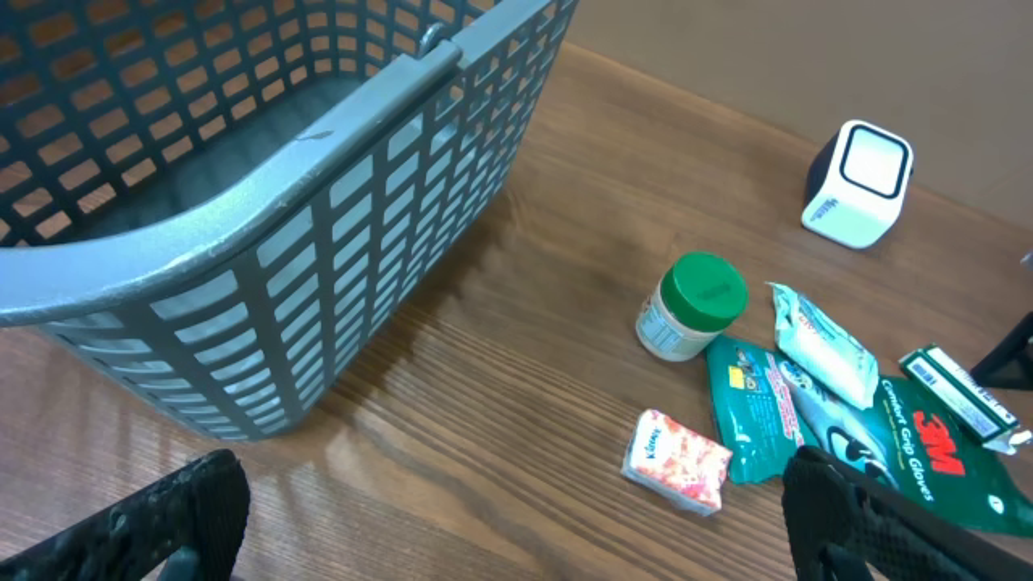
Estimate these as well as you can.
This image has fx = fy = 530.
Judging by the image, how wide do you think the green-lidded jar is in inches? 2.5 inches
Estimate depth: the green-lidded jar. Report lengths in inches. 16.2 inches
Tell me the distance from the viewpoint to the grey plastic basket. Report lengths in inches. 5.7 inches
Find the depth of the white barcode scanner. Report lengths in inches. 22.9 inches
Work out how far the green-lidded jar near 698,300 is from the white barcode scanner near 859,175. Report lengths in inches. 12.8 inches
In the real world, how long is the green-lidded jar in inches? 3.9 inches
